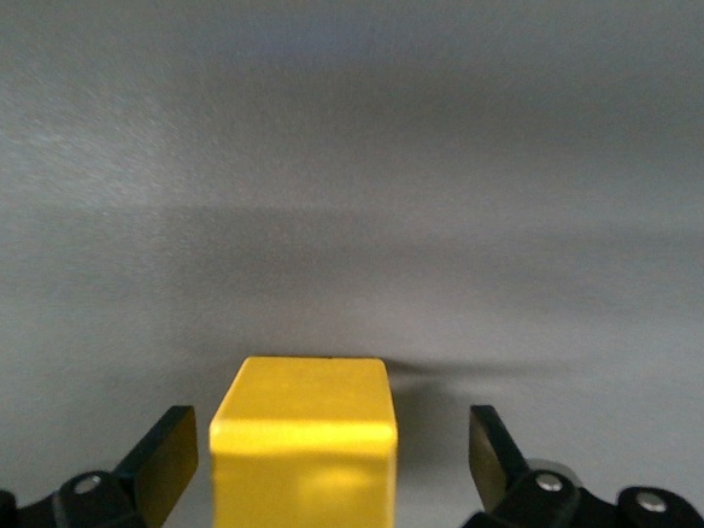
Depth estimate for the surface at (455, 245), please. around 160 mm
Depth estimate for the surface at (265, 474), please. around 118 mm
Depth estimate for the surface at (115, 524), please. around 87 mm
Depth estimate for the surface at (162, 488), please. around 128 mm
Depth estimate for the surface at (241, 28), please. around 147 mm
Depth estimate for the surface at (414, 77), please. around 151 mm
